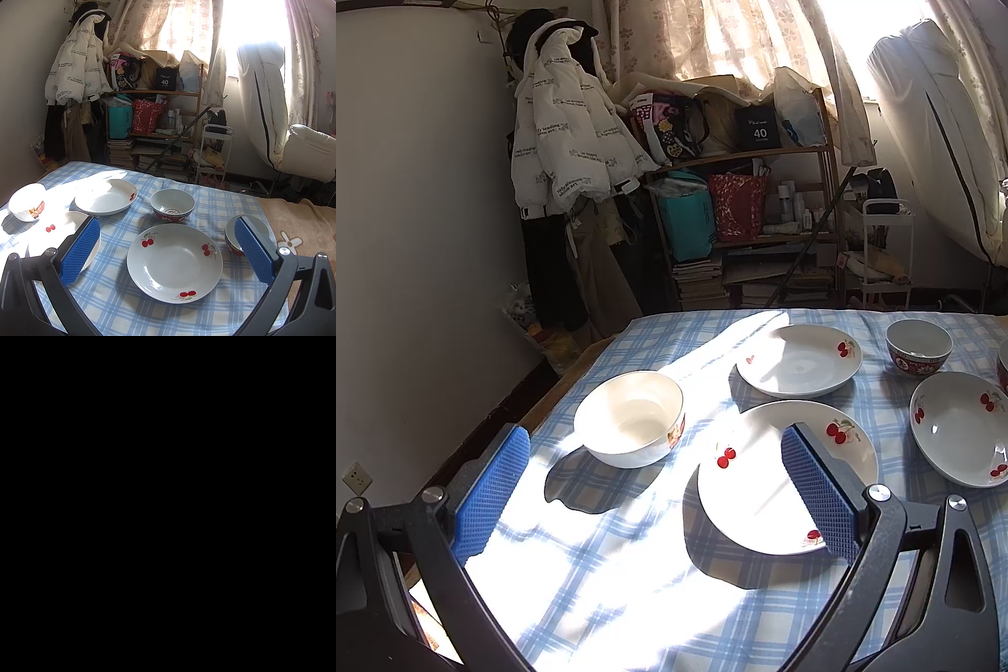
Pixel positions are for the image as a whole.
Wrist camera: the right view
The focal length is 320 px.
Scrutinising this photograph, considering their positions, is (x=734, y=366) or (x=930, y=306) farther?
(x=930, y=306)

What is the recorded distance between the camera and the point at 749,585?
8.34 inches

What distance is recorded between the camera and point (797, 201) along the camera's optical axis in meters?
1.094

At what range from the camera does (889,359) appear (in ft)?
1.401

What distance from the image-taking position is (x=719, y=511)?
0.282 metres

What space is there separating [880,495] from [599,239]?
1.182 m

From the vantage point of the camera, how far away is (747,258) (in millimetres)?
1240

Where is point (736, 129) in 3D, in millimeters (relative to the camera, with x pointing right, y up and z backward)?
(237, 737, -955)

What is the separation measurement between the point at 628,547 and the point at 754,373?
0.307 m

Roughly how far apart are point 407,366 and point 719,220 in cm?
121.4

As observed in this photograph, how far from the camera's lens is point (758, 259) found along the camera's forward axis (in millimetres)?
1223

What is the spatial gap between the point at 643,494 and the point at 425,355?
0.963 metres

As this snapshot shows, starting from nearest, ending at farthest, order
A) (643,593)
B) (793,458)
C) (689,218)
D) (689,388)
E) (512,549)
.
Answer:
(793,458) → (643,593) → (512,549) → (689,388) → (689,218)

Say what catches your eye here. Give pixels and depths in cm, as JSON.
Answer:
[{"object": "larger white bowl", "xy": [630, 419], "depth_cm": 42.5}]

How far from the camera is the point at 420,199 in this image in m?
0.772

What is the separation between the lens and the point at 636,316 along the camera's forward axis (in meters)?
1.256

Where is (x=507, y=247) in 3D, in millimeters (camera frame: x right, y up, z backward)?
(-655, 355, -1124)
